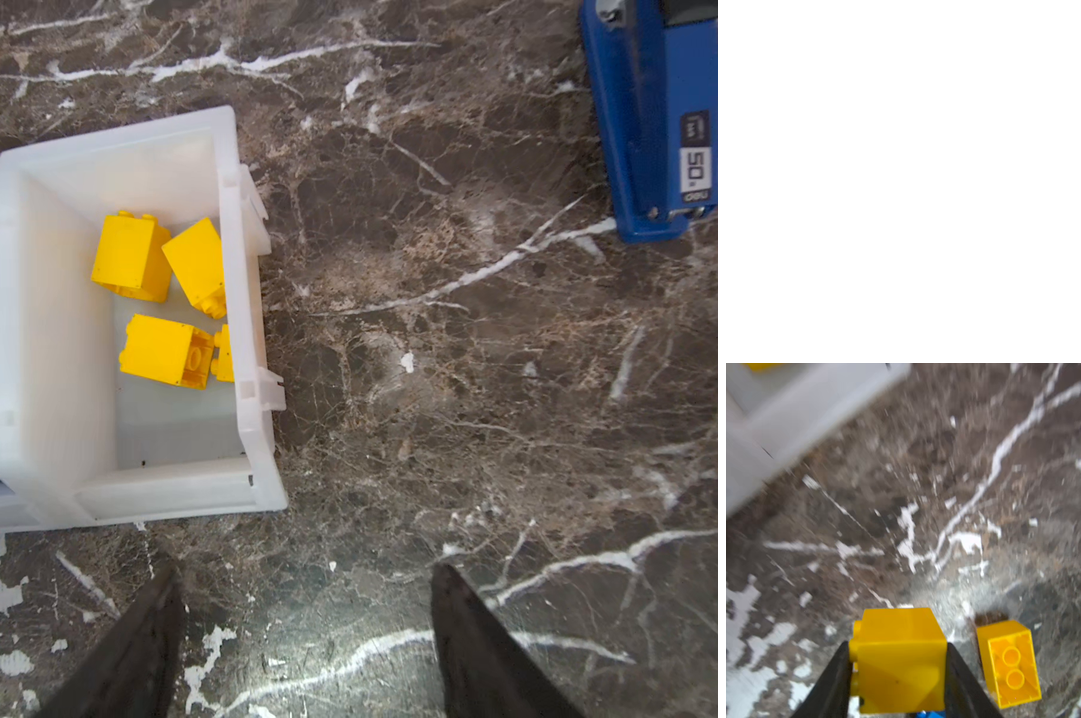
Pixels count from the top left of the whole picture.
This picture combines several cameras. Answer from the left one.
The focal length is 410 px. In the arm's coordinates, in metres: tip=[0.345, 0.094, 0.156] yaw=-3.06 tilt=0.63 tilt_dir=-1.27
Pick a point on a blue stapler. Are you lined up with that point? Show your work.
Blue stapler: pixel (651, 117)
Where the gripper would land if it went straight down: (337, 490)
Error right in the image ≈ 0.165 m
Error up in the image ≈ 0.181 m
Image right, in the arm's axes = (cos(yaw), sin(yaw)) = (cos(-3.06), sin(-3.06)) = (-0.997, -0.082)
Image up, in the arm's axes = (-sin(yaw), cos(yaw)) = (0.082, -0.997)
Move = error right · image right + error up · image up = 0.165 · (-0.997, -0.082) + 0.181 · (0.082, -0.997) = (-0.150, -0.194) m
Target = tip + move = (0.345, 0.094) + (-0.150, -0.194) = (0.195, -0.100) m
Length of the move = √((-0.150)² + (-0.194)²) = 0.245 m
Lined up (within 0.02 m)? 0.245 ≥ 0.02, so no
